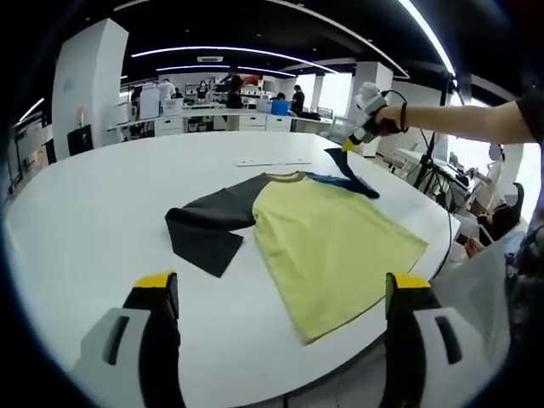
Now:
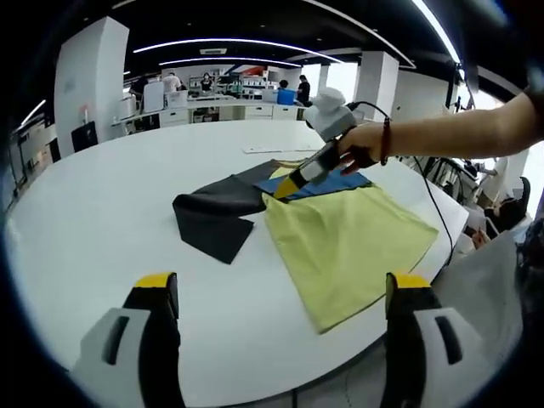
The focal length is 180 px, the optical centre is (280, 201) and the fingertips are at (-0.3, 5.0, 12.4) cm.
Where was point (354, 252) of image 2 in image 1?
[341, 265]
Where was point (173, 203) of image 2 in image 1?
[166, 217]
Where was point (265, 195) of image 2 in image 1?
[255, 209]
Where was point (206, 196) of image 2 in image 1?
[197, 210]
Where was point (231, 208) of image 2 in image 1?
[222, 222]
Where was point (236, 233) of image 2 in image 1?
[226, 247]
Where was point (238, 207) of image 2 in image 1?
[228, 222]
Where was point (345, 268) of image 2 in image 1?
[332, 281]
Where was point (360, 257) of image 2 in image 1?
[347, 271]
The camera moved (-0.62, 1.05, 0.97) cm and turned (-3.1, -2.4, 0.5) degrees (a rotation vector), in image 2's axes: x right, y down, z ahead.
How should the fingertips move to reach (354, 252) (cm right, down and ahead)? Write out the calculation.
Match in image 1: (341, 265)
Lens distortion: small
Corrected for the turn = (341, 265) rotated by (3.1, 2.4, -0.5) degrees = (349, 255)
Shift in x = 349 - 354 = -5 px, too small to triangulate
Depth by eye ~ 26.3 cm
Right of the camera ~ 12.0 cm
Down from the camera ~ 8.1 cm
From the fingertips = (right, down, depth) - fingertips = (12.0, 8.1, 26.3) - (-0.3, 5.0, 12.4) = (12.3, 3.1, 13.9) cm
Between the fingers? no
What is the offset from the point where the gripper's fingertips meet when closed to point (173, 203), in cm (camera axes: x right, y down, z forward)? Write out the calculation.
Match in image 1: (166, 217)
Lens distortion: too large to triangulate
Depth by eye ~ 27.6 cm
Right of the camera ~ -18.6 cm
Down from the camera ~ 0.4 cm
From the fingertips = (right, down, depth) - fingertips = (-18.6, 0.4, 27.6) - (-0.3, 5.0, 12.4) = (-18.3, -4.6, 15.2) cm
Between the fingers? no
